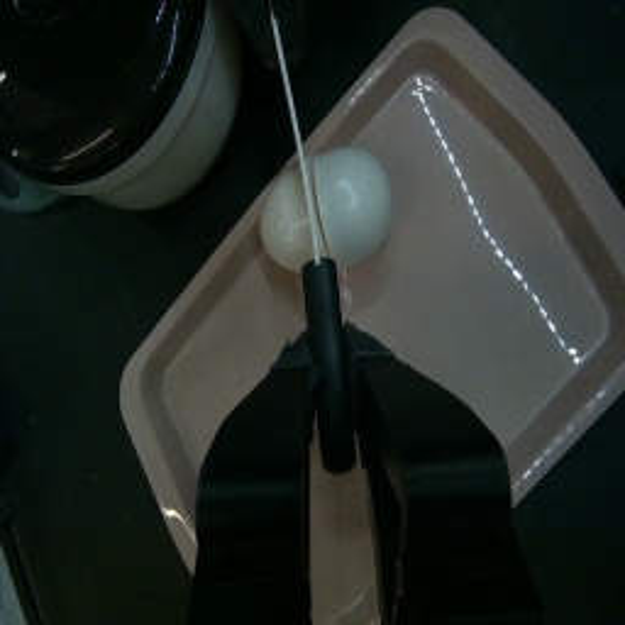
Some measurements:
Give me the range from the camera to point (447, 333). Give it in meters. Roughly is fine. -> 0.17 meters
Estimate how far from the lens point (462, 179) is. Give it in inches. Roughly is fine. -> 7 inches
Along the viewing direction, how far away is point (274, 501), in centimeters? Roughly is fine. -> 7 centimeters
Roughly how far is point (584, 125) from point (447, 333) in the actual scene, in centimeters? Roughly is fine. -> 9 centimeters
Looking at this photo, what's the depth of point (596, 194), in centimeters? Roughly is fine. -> 16 centimeters
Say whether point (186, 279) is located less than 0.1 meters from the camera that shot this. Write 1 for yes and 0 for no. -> 0
